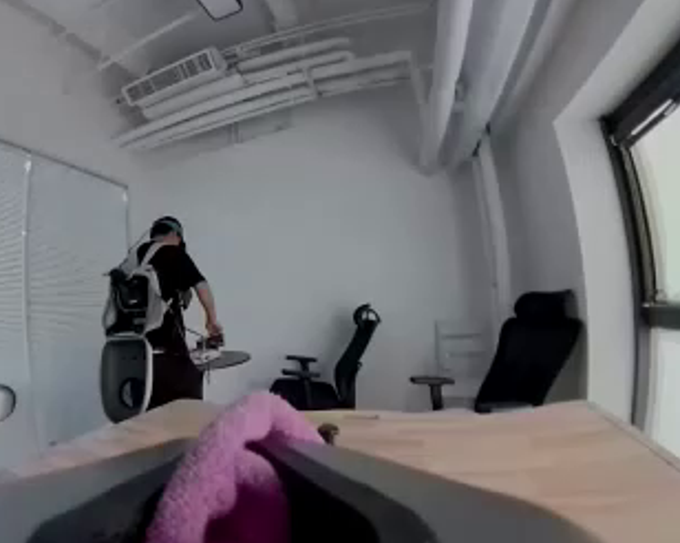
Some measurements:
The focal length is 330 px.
farther object (point (43, 374) | point (204, 168)) = point (204, 168)
farther object (point (122, 1) | point (1, 257)) = point (122, 1)
point (363, 237) distance from viewpoint (centimeters) = 261
